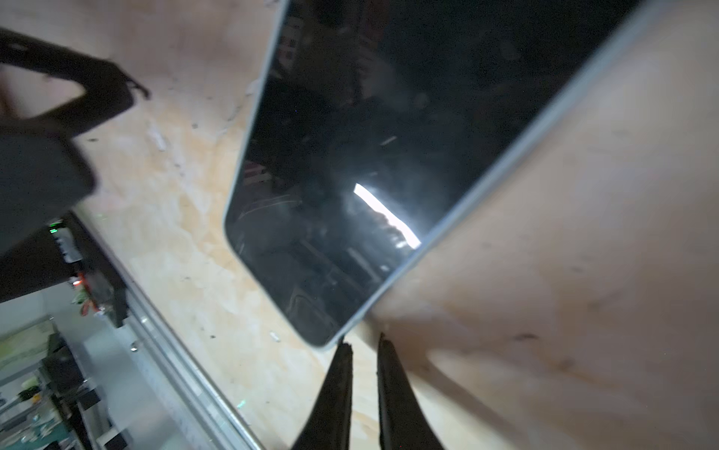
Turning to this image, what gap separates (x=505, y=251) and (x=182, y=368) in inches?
11.01

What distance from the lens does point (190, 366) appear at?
214mm

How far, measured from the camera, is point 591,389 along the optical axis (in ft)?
0.221

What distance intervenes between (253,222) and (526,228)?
0.319ft

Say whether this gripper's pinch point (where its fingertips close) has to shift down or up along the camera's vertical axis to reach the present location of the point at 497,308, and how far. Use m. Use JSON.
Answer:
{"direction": "up", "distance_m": 0.026}

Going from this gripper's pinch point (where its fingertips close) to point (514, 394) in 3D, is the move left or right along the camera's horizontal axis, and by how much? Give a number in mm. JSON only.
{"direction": "right", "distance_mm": 48}

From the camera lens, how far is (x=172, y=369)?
0.775ft

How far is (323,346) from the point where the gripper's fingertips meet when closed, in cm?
1.8

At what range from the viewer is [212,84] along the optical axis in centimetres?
11.0

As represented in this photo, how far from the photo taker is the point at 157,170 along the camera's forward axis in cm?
15.7

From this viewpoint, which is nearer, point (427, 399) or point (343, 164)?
point (343, 164)

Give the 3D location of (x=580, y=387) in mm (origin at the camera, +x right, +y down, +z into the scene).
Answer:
(59, 43, 69)

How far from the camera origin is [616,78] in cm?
5.0

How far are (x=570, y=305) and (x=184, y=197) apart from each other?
0.603 feet

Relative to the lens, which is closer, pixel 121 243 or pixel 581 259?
pixel 581 259

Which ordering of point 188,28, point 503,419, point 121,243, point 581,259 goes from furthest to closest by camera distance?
point 121,243 > point 188,28 > point 503,419 > point 581,259

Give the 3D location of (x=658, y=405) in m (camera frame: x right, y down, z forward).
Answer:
(0.071, 0.042, 0.061)

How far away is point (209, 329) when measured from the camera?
0.179 metres

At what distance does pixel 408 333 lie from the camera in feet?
0.304

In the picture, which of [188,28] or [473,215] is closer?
[473,215]

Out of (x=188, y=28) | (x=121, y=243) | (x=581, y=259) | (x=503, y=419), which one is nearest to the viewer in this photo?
(x=581, y=259)

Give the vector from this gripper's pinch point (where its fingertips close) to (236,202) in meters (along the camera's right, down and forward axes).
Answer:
(-0.054, -0.057, 0.014)

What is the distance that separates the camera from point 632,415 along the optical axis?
0.064 meters

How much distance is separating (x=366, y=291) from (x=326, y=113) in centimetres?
5.2

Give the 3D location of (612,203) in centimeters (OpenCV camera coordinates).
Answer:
(5.5, -0.3, 5.5)

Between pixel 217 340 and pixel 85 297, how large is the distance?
0.778ft
